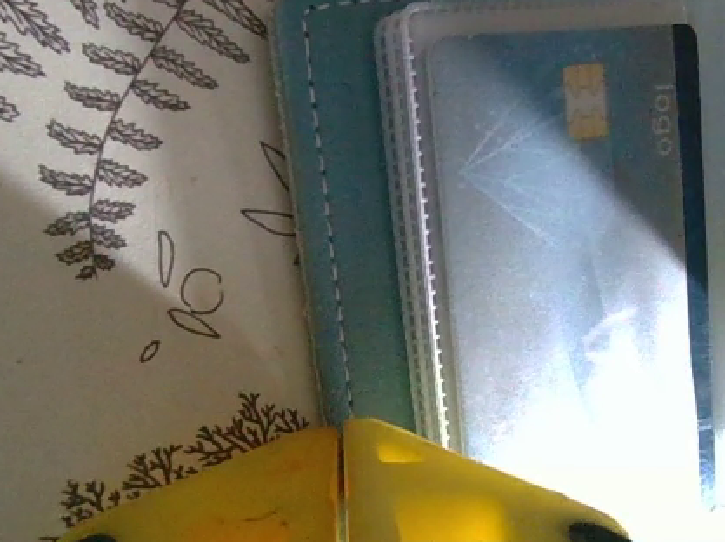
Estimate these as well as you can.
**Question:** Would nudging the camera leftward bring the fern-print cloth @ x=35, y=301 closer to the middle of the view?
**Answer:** Yes

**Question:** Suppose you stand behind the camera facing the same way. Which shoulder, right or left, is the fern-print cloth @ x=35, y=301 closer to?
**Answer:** Left

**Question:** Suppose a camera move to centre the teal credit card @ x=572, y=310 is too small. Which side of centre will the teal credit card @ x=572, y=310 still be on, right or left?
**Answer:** Right

